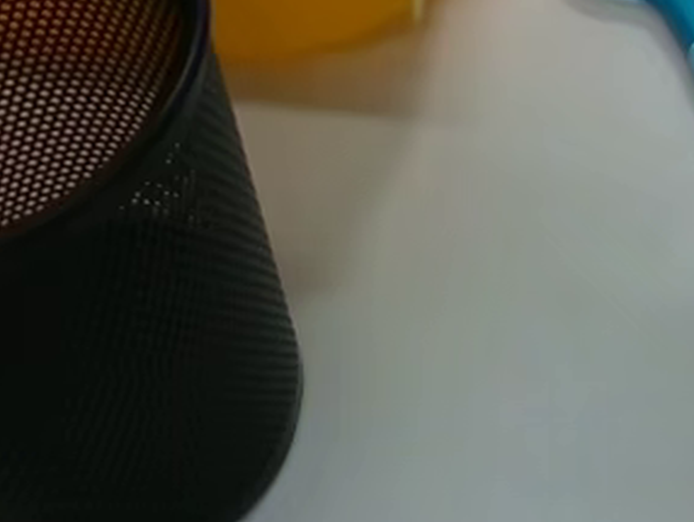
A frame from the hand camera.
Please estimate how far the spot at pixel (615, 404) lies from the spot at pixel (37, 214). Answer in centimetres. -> 13.5
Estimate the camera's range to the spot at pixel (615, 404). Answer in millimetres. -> 284
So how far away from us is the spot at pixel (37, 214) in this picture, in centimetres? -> 19.0
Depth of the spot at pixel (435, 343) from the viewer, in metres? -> 0.297
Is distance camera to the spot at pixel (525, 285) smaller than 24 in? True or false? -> True
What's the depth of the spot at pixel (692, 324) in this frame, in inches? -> 11.5
